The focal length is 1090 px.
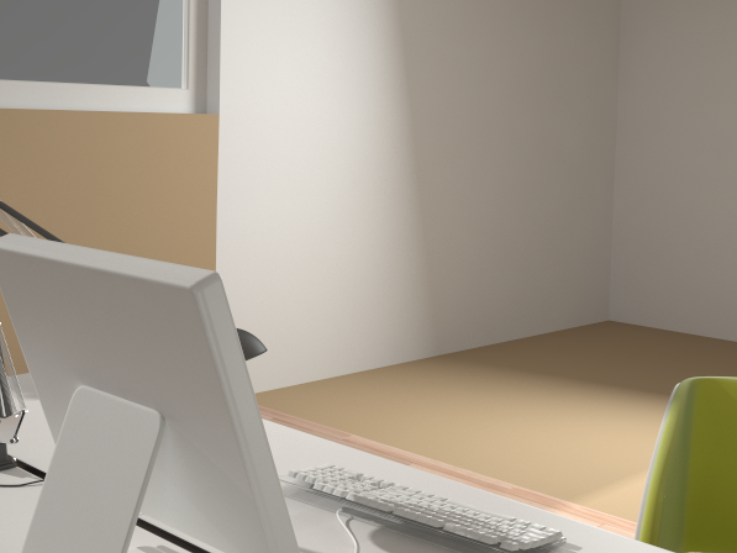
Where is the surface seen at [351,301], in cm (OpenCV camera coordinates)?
(-9, 13, 558)

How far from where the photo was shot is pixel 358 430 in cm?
463

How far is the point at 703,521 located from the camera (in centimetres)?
211

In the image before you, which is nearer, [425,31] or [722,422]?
[722,422]

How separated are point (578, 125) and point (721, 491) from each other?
4.99 m

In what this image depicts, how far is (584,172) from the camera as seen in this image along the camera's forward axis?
696 centimetres

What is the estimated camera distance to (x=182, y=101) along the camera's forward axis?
15.8 feet

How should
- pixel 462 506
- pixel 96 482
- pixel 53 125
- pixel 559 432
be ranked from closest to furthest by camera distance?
pixel 96 482 < pixel 462 506 < pixel 53 125 < pixel 559 432

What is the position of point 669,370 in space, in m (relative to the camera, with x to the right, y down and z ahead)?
(1.62, 0.50, 5.88)

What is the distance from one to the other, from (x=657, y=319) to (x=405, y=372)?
7.20 feet

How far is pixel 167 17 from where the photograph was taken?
4.71 meters

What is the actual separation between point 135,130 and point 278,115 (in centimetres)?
79

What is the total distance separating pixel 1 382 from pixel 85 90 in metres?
2.84

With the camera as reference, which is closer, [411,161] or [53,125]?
[53,125]

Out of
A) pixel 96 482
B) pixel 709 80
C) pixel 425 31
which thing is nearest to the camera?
pixel 96 482

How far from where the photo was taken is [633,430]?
186 inches

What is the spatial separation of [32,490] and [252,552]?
0.62m

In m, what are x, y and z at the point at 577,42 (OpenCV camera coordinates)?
(1.32, -1.47, 6.74)

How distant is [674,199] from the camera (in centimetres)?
692

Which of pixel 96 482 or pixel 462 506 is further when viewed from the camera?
pixel 462 506

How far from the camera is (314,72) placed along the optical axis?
17.1ft

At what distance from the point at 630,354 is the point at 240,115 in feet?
9.00

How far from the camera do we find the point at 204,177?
4831mm
